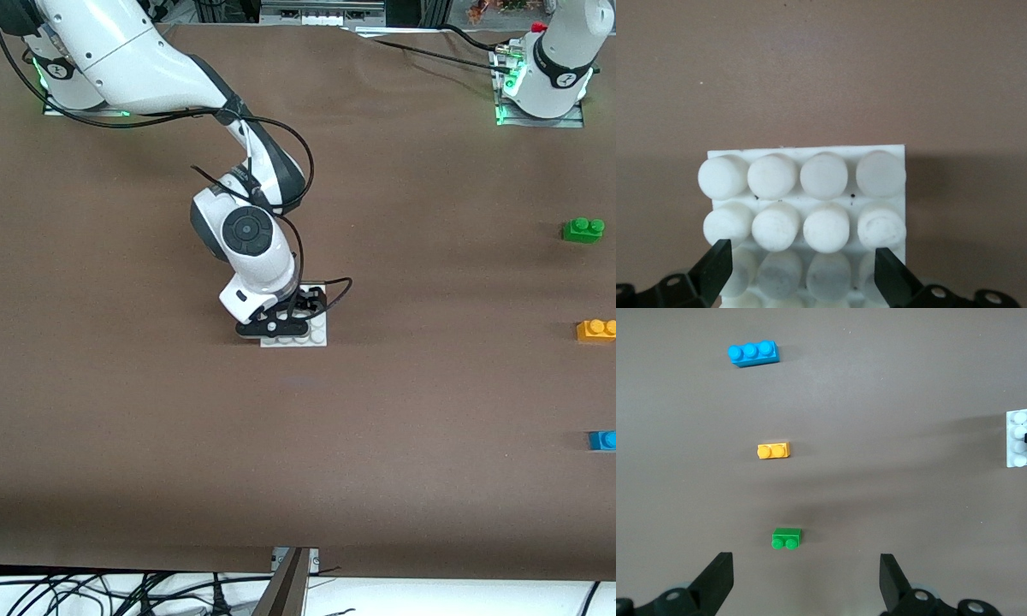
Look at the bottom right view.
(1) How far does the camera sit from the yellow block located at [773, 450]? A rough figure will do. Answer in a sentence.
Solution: The depth is 21 in.
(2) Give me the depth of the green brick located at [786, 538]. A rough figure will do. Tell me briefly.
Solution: Close to 23 in.
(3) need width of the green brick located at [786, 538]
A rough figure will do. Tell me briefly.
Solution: roughly 3 in
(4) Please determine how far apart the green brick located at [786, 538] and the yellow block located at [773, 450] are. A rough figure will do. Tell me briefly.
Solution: Best guess: 8 in.
